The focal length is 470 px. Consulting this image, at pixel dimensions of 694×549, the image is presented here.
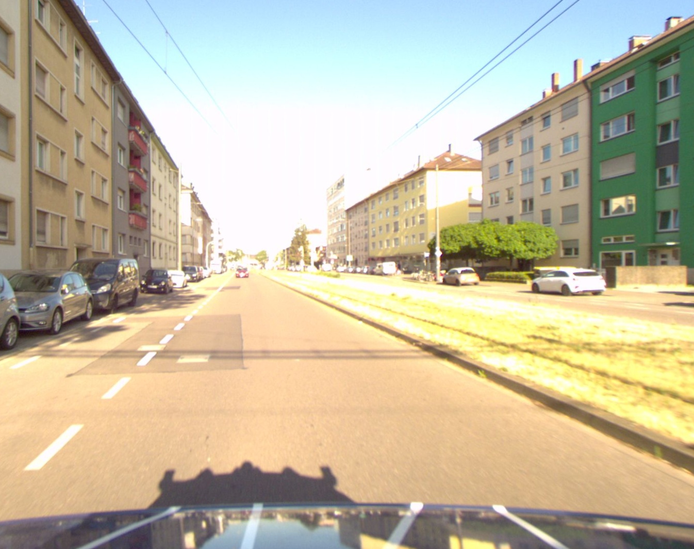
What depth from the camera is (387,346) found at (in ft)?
30.1

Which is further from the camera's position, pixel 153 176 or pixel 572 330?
pixel 153 176

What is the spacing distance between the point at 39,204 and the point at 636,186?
120ft

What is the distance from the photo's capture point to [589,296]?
26.5m

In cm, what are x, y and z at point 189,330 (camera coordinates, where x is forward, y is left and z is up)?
(1141, 410, -143)

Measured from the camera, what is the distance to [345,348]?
29.6 feet

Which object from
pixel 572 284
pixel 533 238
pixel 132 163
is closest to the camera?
pixel 572 284

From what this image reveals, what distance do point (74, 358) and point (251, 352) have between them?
332 centimetres

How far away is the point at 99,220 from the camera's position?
25.5m

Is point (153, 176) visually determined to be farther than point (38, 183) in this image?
Yes

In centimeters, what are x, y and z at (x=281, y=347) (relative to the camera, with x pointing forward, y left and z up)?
(899, 136, -141)

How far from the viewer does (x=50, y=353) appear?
328 inches

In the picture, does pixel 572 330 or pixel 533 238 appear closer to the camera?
pixel 572 330

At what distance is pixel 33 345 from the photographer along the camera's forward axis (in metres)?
8.98

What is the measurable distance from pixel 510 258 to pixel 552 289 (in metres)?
22.1

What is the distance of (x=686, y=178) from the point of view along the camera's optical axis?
32.4 m

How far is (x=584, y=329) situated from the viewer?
10.8 metres

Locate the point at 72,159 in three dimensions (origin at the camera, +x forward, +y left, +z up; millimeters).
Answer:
(21283, 13880, 5791)

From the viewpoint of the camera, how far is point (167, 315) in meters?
15.1

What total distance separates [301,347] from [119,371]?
133 inches

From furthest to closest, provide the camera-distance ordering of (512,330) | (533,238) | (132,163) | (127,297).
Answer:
1. (533,238)
2. (132,163)
3. (127,297)
4. (512,330)

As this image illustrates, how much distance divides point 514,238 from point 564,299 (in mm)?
17179

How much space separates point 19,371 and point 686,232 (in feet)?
118
